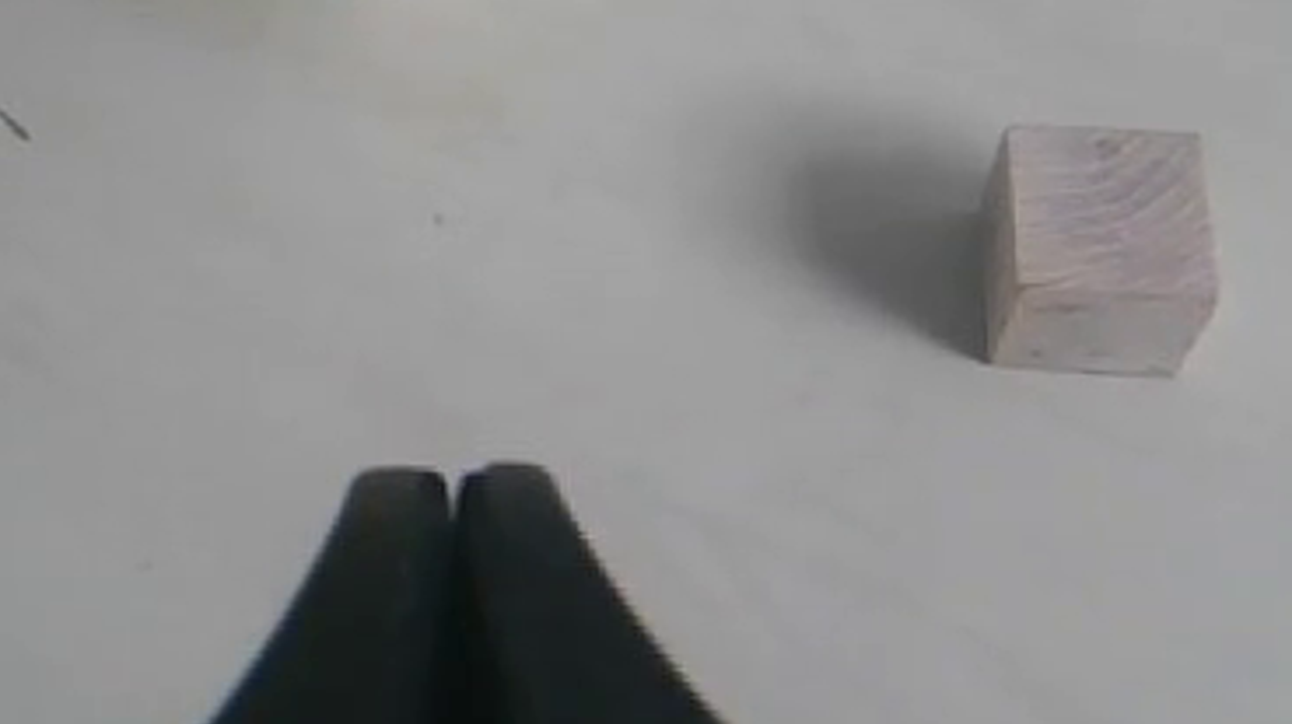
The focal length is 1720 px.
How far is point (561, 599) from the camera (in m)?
0.10
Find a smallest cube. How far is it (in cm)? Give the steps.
Location: (1104, 239)
Opposite edges: (1102, 131), (1102, 372)
Apparent size = 372 - 131 = 241 px
Real size ≈ 5.2 cm
Distance from the camera = focal length × real size / apparent size = 1720 × 5.2 / 241 = 37.1 cm
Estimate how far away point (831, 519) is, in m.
0.37
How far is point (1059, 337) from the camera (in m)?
0.37
